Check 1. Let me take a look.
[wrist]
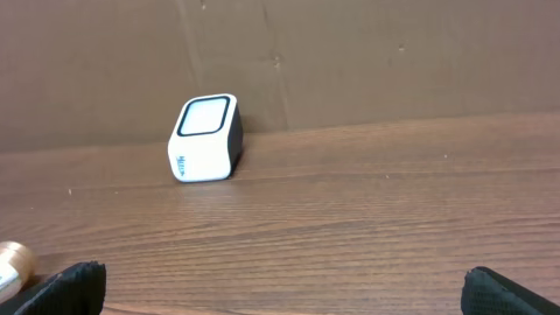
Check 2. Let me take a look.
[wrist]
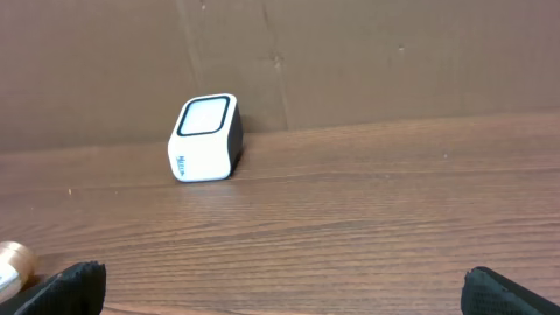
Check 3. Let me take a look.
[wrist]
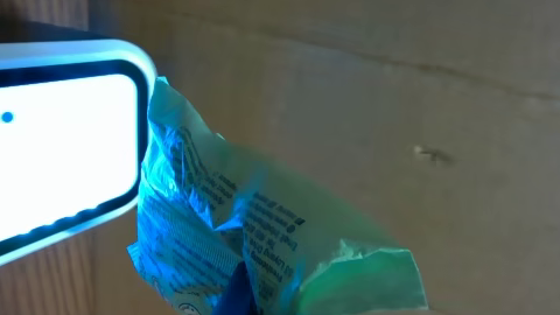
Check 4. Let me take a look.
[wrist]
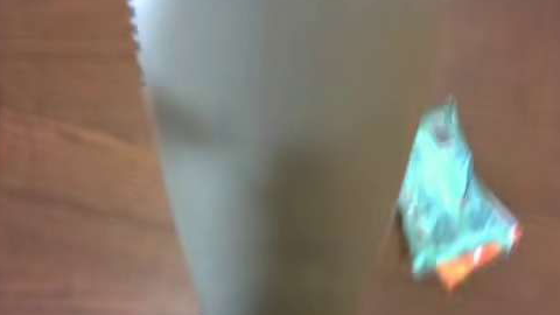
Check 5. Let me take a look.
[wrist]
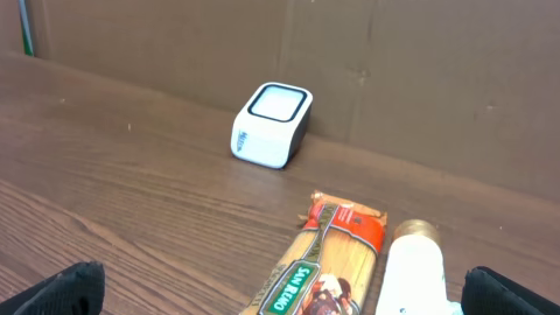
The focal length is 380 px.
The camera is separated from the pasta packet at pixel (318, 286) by 11.8 inches.
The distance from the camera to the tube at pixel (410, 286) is 12.2 inches.
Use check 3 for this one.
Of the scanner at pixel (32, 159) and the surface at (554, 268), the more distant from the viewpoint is the surface at (554, 268).
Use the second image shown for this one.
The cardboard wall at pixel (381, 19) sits 21.4 inches from the camera.
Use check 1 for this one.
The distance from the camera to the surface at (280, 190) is 19.1 inches.
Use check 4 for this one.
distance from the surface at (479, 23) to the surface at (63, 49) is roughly 14.8 inches
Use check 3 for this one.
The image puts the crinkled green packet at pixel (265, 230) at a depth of 3.2 inches.
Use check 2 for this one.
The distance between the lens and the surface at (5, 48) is 28.9 inches.
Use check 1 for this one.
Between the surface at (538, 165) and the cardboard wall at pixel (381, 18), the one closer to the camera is the surface at (538, 165).
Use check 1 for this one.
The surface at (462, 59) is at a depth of 21.4 inches.
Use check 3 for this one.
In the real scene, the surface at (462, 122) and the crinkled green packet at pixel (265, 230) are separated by 6.5 inches, point to point.
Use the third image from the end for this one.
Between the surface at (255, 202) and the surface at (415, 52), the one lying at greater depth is the surface at (415, 52).
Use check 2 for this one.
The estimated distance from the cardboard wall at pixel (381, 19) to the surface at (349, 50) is 2.6 inches.
